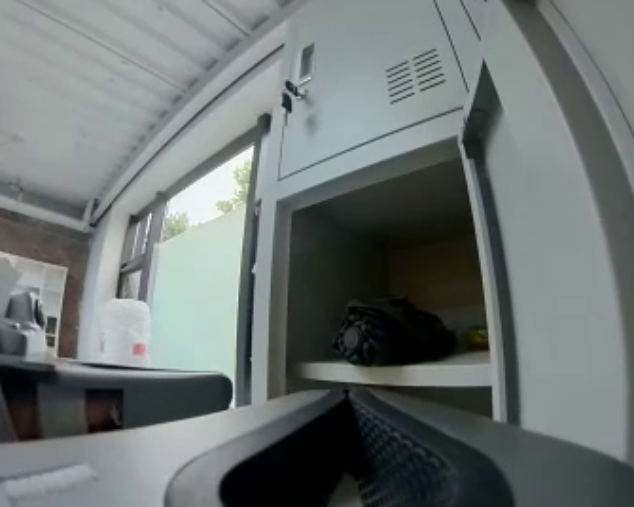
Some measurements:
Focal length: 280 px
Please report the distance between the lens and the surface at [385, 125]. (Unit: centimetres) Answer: 29 cm
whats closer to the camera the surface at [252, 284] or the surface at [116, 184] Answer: the surface at [252, 284]
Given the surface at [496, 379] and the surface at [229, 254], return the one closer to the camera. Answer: the surface at [496, 379]
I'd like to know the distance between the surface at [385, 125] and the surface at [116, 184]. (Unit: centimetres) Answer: 340 cm
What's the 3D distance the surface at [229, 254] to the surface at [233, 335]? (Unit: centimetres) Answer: 50 cm
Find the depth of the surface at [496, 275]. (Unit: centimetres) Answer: 19 cm
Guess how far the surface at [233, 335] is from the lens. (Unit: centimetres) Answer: 156 cm
